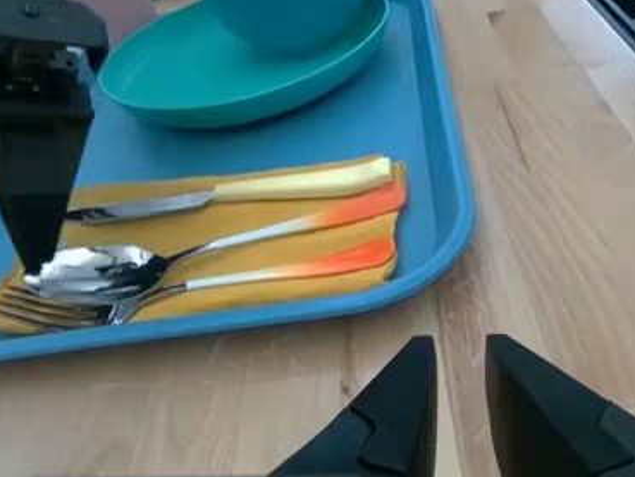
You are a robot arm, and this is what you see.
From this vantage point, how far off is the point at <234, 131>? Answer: 43.9 centimetres
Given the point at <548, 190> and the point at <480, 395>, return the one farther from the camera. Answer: the point at <548, 190>
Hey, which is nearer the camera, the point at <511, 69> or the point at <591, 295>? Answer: the point at <591, 295>
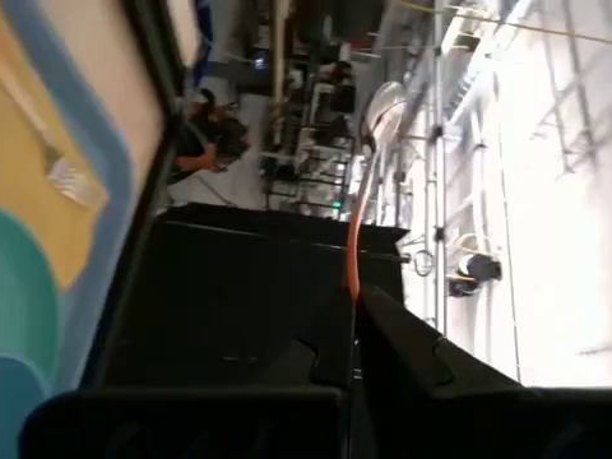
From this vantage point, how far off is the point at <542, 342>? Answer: 348.6 centimetres
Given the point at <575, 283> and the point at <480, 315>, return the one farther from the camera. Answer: the point at <480, 315>
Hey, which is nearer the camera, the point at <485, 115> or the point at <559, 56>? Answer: the point at <559, 56>
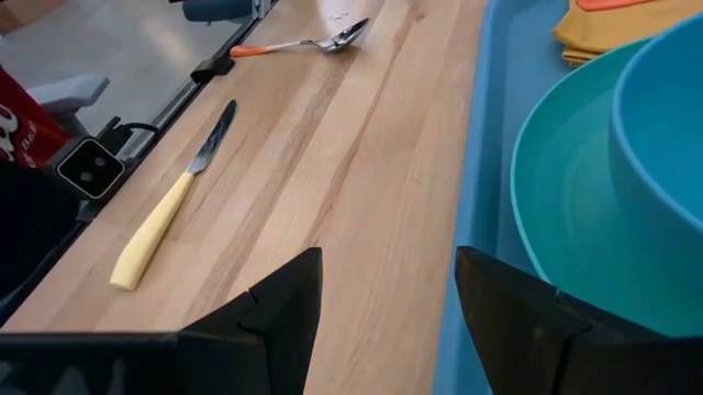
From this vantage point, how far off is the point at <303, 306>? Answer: 8.1 centimetres
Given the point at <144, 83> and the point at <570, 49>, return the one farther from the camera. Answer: the point at <144, 83>
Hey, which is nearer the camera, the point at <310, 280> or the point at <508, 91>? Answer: the point at <310, 280>
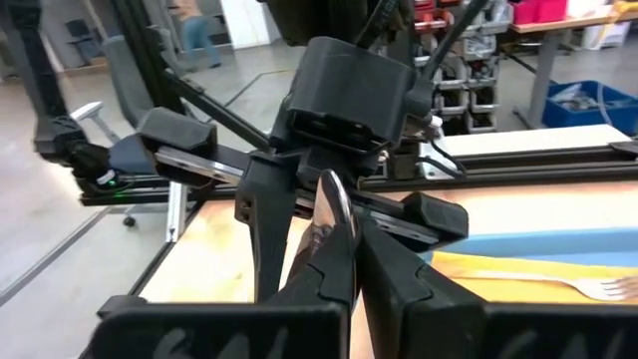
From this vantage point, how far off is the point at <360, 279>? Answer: 9.2 centimetres
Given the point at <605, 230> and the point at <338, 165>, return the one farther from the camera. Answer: the point at <605, 230>
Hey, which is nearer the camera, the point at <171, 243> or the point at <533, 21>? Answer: the point at <171, 243>
